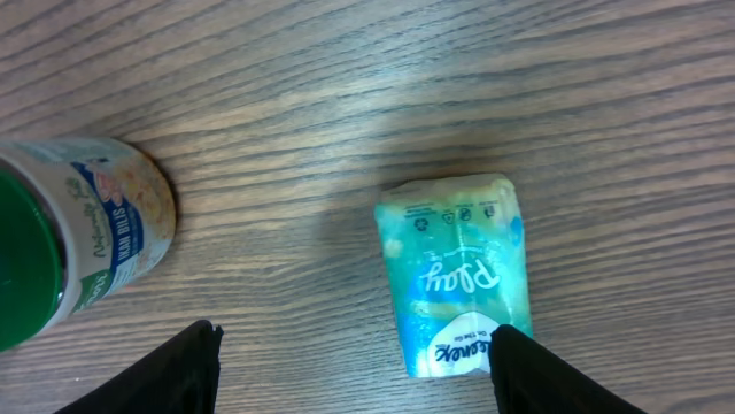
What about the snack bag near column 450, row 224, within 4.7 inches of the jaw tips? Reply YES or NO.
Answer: YES.
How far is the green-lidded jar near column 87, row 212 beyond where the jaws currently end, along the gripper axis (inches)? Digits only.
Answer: 1.5
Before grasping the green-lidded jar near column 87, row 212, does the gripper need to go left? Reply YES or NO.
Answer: YES.
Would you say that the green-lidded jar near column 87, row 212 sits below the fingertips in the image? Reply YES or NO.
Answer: NO.
